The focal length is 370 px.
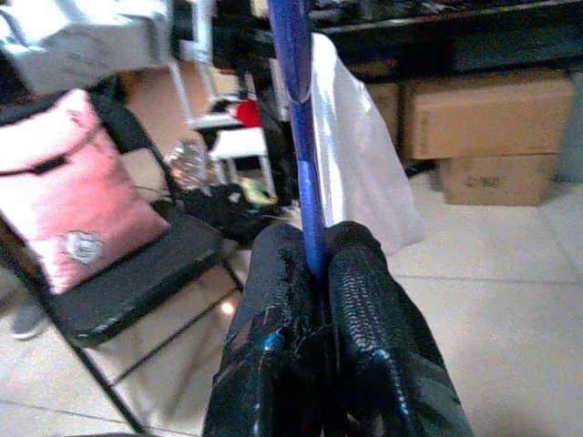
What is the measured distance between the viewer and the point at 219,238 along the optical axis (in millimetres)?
910

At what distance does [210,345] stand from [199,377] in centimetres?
9.9

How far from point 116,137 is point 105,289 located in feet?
1.313

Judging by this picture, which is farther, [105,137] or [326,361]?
[105,137]

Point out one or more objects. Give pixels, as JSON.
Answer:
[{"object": "blue hanger bar", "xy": [301, 137]}]

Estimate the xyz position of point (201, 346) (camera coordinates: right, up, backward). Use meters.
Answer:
(-0.268, -0.392, -1.091)

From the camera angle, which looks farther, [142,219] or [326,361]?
[142,219]

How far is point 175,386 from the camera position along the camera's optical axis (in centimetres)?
100.2

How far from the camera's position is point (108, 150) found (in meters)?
0.890

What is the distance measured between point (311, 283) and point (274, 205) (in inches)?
52.84

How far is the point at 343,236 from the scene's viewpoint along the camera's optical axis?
0.084m

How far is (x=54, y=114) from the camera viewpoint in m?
0.823

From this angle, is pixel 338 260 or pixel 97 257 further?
pixel 97 257

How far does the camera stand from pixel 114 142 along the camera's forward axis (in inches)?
37.97

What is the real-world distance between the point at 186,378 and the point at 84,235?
1.557 ft

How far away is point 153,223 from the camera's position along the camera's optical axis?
931 millimetres

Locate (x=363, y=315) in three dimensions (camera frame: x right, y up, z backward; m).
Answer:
(0.011, -0.017, -0.060)

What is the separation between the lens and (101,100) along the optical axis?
933 millimetres
